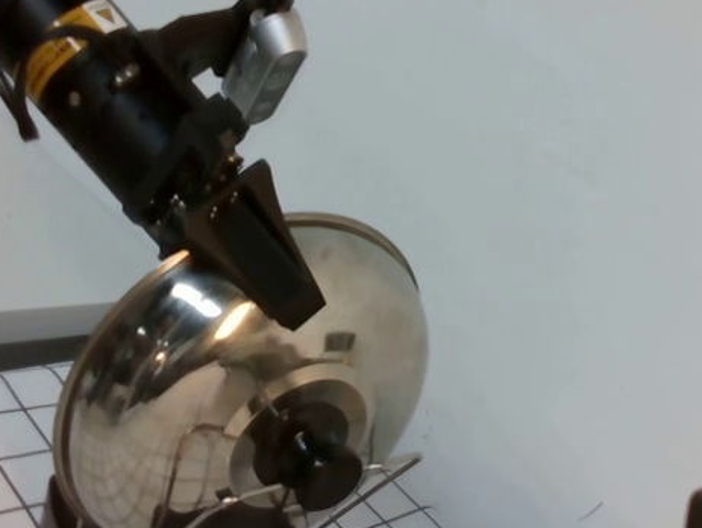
How far does pixel (335,161) lie from the point of view of this shot?
~80.9 cm
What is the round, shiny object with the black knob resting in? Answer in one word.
Rack
If I'm looking through this camera, how far away is the lid at (147,410)?
~41.1 cm
What's the distance from my viewpoint to pixel (504,154)?
~67.8 cm
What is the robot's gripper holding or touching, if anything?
The gripper is at the rim of a silver metal lid and appears to be gripping it.
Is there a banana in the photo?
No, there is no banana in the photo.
